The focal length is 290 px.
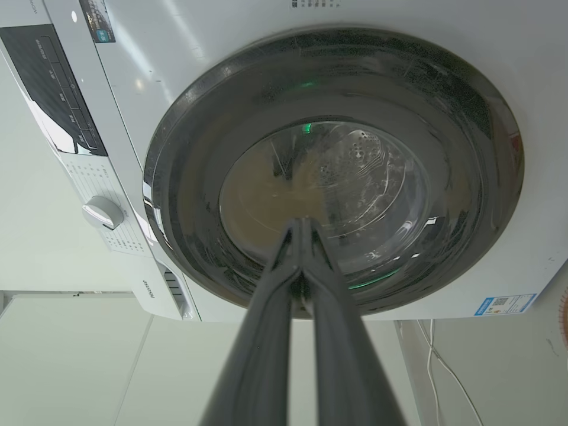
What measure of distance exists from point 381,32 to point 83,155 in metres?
0.425

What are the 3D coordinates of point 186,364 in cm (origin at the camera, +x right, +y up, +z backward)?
(-43.4, -67.2, -131.3)

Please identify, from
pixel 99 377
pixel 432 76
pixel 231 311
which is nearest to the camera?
pixel 432 76

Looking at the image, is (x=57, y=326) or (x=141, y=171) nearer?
(x=141, y=171)

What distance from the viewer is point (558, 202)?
420 mm

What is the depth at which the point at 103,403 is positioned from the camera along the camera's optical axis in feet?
3.924

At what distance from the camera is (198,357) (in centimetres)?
133.6

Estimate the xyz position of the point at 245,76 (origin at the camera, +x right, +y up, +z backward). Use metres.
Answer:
(-0.037, 0.132, -0.281)

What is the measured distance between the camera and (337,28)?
0.900 feet

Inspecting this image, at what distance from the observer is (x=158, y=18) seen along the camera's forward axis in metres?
0.284

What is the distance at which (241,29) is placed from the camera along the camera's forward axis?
11.32 inches

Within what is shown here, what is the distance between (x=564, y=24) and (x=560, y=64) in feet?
0.140

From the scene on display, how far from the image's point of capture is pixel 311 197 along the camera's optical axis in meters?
0.464

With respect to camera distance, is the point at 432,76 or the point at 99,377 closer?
the point at 432,76

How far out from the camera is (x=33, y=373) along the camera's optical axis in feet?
4.164

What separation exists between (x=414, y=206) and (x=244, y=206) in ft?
0.836

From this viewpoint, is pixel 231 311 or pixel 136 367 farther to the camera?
pixel 136 367

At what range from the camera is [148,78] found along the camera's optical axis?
1.065 ft

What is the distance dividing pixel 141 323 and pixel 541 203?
1.604 m

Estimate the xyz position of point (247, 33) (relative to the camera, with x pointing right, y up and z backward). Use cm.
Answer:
(-3.7, 17.9, -28.9)

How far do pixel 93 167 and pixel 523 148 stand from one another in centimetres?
60.3

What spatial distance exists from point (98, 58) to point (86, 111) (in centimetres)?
8.3

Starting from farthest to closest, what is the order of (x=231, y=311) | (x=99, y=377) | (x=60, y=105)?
(x=99, y=377) → (x=231, y=311) → (x=60, y=105)
